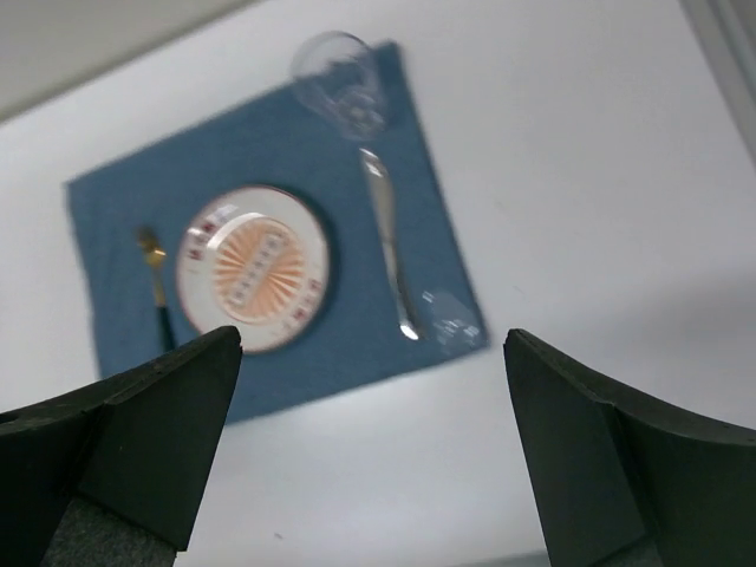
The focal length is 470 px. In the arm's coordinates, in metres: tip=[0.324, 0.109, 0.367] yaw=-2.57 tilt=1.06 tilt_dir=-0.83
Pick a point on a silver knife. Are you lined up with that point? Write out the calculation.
Silver knife: pixel (382, 189)
Spot straight below the gripper: (481, 351)
Error right in the image: about -0.103 m
Error up in the image: about 0.177 m
Image right, in the arm's axes = (cos(yaw), sin(yaw)) = (cos(-2.57), sin(-2.57)) = (-0.841, -0.541)
Image up, in the arm's axes = (-sin(yaw), cos(yaw)) = (0.541, -0.841)
Move = error right * image right + error up * image up = -0.103 * (-0.841, -0.541) + 0.177 * (0.541, -0.841) = (0.182, -0.093) m
Goal = tip + move = (0.324, 0.109) + (0.182, -0.093) = (0.506, 0.016) m
Distance to move = sqrt(0.182^2 + (-0.093)^2) = 0.204 m
Lined up (within 0.02 m)? 0.204 >= 0.02, so no
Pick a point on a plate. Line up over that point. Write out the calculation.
Plate: pixel (253, 265)
Spot straight below the gripper: (481, 351)
Error right in the image: about -0.258 m
Error up in the image: about 0.098 m
Image right, in the arm's axes = (cos(yaw), sin(yaw)) = (cos(-2.57), sin(-2.57)) = (-0.841, -0.541)
Image up, in the arm's axes = (-sin(yaw), cos(yaw)) = (0.541, -0.841)
Move = error right * image right + error up * image up = -0.258 * (-0.841, -0.541) + 0.098 * (0.541, -0.841) = (0.270, 0.057) m
Goal = tip + move = (0.324, 0.109) + (0.270, 0.057) = (0.594, 0.166) m
Distance to move = sqrt(0.270^2 + 0.057^2) = 0.276 m
Lined up already (within 0.02 m)? 0.276 >= 0.02, so no
